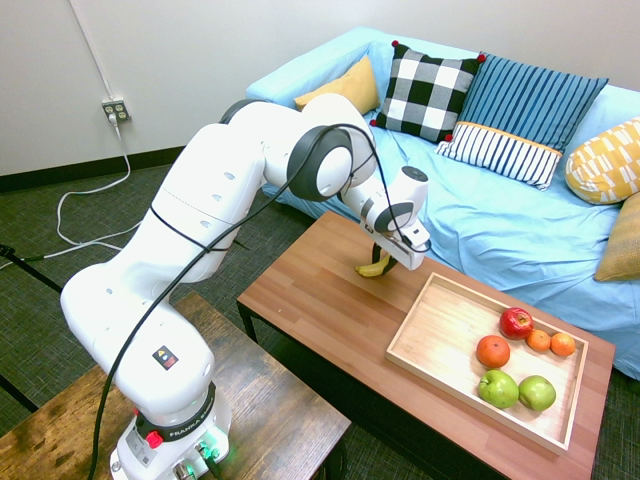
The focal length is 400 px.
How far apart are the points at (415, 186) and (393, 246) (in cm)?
21.2
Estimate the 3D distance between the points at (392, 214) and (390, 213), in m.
0.005
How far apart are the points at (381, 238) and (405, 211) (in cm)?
20.2
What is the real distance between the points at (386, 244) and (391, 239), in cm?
2.6
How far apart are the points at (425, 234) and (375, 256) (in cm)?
18.8
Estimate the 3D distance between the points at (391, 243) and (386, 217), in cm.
19.6
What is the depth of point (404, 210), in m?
0.899
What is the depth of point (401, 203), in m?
0.899
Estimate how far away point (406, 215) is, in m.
0.910
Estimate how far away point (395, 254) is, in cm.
107.4
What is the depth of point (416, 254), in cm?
100.9
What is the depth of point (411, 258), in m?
1.032
